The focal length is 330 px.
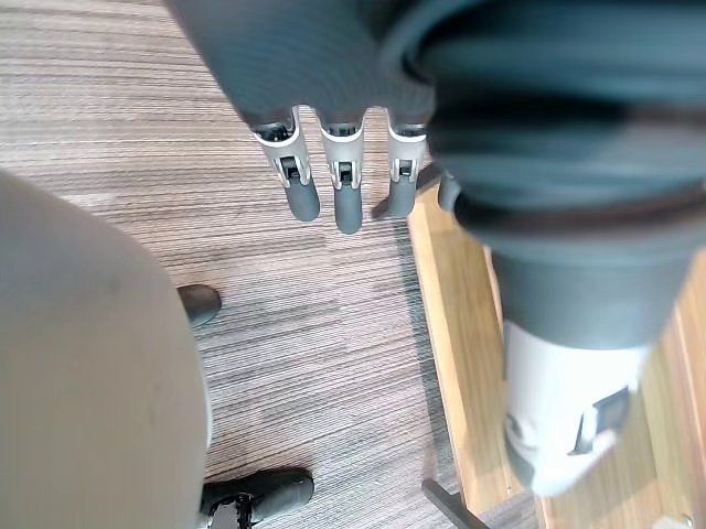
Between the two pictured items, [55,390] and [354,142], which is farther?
[354,142]

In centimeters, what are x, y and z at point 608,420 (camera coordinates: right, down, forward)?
(4.5, 2.7, 6.1)

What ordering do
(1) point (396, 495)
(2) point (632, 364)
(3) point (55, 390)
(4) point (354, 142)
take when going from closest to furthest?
(2) point (632, 364) < (3) point (55, 390) < (4) point (354, 142) < (1) point (396, 495)

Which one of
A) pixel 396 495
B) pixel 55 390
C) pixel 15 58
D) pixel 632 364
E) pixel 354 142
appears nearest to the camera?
pixel 632 364

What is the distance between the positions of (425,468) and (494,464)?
15.3cm

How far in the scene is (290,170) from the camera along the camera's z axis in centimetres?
14.9

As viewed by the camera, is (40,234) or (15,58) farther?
(15,58)

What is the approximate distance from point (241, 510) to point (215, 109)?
2.015ft

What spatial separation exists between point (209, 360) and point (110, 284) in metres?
0.431

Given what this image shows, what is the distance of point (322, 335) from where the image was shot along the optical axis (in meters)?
0.582

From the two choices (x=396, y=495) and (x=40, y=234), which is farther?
(x=396, y=495)

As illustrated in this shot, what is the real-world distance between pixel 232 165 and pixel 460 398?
0.538 m

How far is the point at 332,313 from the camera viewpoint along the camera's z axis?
1.942 feet

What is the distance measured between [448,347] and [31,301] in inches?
20.91

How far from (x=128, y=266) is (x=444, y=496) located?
639 mm

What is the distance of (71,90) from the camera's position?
470 mm

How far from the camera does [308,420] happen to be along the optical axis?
0.562 meters

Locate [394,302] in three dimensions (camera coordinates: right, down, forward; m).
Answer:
(0.060, 0.054, 0.639)

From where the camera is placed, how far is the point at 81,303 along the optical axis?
0.364 feet

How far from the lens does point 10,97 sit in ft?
1.450

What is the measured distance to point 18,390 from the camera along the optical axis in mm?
84

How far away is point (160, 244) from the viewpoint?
1.633 ft

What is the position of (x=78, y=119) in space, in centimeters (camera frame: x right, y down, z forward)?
(-40.6, -22.1, 47.1)
